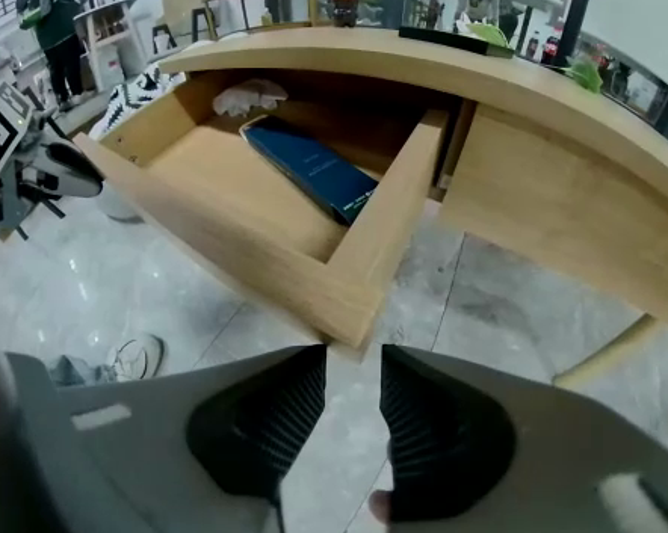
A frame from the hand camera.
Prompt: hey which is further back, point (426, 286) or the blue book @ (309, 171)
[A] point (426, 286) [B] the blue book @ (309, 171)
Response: [A] point (426, 286)

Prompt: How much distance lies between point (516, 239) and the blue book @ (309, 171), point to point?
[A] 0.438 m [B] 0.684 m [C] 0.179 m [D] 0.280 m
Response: [C] 0.179 m

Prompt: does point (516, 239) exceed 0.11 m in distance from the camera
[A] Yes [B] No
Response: [A] Yes

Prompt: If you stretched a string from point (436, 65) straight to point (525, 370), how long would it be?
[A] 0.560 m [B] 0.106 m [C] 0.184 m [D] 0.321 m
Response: [A] 0.560 m

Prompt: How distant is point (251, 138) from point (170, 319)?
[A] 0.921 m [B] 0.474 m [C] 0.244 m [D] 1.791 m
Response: [B] 0.474 m

